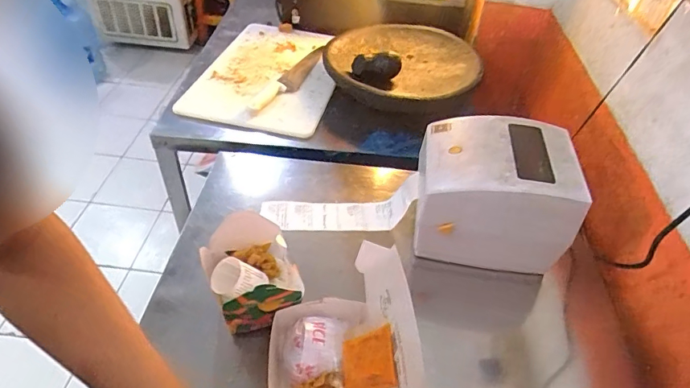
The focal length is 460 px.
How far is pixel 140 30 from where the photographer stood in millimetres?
2577

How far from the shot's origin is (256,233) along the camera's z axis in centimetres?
62.9

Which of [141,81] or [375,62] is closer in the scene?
[375,62]

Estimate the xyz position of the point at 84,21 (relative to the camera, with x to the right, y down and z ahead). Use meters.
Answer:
(-1.378, -0.911, 2.447)

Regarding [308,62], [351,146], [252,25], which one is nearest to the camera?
[351,146]

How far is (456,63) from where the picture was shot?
1038 mm

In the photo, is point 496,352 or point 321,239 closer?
point 321,239

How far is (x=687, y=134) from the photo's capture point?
586mm

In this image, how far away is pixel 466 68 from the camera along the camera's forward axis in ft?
3.474

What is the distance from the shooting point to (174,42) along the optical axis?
2.618 meters

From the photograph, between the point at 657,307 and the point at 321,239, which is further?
the point at 321,239

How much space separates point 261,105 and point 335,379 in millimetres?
601

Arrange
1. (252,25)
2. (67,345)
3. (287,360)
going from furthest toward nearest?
(252,25)
(287,360)
(67,345)

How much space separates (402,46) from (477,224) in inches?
25.10

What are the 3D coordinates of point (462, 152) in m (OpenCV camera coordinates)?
(0.166, -0.059, 0.656)

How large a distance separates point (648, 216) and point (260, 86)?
748mm

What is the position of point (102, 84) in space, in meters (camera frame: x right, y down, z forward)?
(-1.279, -0.575, 2.444)

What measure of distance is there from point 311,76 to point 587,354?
0.779m

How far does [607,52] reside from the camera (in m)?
0.851

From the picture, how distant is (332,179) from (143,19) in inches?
88.41

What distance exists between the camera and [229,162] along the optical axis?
0.868m

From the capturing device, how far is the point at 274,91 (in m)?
0.994

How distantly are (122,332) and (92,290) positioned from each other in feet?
0.152
